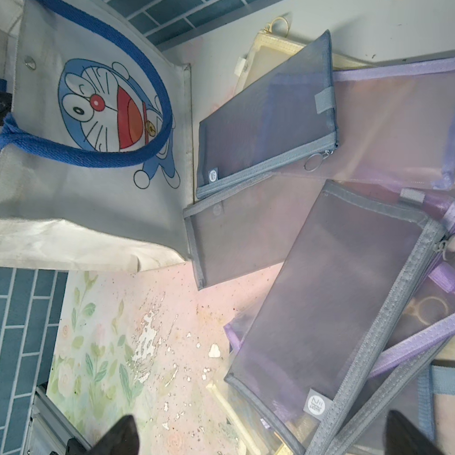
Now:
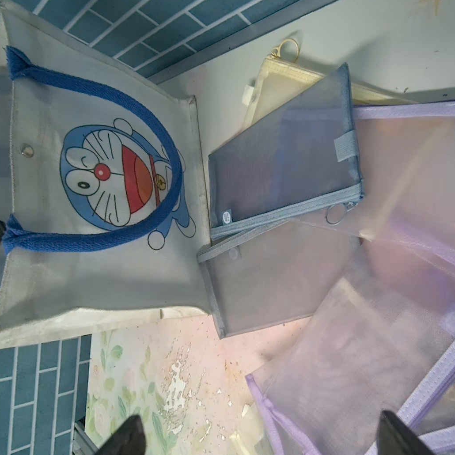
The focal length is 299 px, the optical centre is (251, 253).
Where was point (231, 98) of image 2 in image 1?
[224, 68]
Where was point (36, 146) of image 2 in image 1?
[39, 62]
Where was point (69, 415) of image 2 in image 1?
[31, 377]
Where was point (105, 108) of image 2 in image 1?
[106, 49]
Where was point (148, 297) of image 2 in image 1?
[129, 229]
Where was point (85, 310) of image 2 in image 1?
[67, 224]
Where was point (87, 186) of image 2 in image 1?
[82, 113]
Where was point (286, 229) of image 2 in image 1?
[264, 180]
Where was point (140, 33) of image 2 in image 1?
[144, 2]
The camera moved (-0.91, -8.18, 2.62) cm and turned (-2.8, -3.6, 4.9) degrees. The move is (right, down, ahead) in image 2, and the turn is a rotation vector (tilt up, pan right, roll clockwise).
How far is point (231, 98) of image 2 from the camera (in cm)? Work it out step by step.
Same point in image 1: (224, 68)
Lens distortion: small, but non-square pixels can throw off triangulation
Estimated depth ≈ 41.5 cm
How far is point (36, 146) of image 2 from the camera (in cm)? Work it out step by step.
Same point in image 1: (39, 62)
Lens distortion: small, but non-square pixels can throw off triangulation
Estimated depth ≈ 27.4 cm
